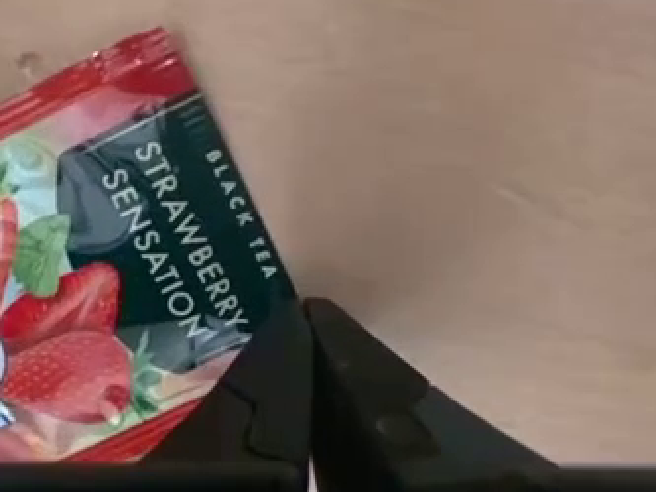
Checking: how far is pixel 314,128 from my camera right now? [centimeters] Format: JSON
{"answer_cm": 9.5}

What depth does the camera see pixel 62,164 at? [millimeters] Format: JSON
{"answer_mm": 93}

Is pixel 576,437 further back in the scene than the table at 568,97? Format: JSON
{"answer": true}

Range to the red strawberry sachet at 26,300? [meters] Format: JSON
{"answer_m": 0.097}

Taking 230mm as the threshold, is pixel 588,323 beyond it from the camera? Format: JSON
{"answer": false}

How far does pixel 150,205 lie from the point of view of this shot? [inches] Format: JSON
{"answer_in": 3.8}

